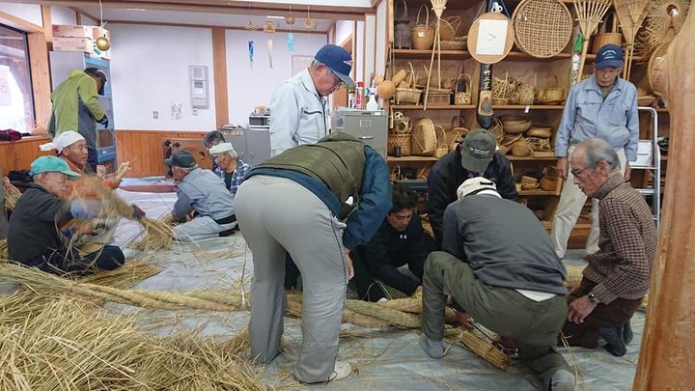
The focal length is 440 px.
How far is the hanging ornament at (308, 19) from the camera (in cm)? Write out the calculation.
Edges: (307, 6), (310, 30)
Real span ≈ 25.9 cm
Apparent span = √((310 − 307)² + (30 − 6)²) = 24 px
Depth = focal length × real span ÷ apparent span = 440 × 25.9 ÷ 24 = 474.8 cm
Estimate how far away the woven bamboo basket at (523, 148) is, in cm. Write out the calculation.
Edges: (510, 150), (534, 150)
Real span ≈ 21.8 cm
Apparent span = 534 − 510 = 24 px
Depth = focal length × real span ÷ apparent span = 440 × 21.8 ÷ 24 = 399.7 cm
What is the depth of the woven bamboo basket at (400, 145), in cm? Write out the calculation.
Edges: (388, 145), (411, 145)
Real span ≈ 21.5 cm
Apparent span = 411 − 388 = 23 px
Depth = focal length × real span ÷ apparent span = 440 × 21.5 ÷ 23 = 411.3 cm
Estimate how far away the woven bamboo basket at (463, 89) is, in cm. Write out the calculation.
Edges: (463, 73), (463, 105)
Real span ≈ 29.5 cm
Apparent span = 105 − 73 = 32 px
Depth = focal length × real span ÷ apparent span = 440 × 29.5 ÷ 32 = 405.6 cm
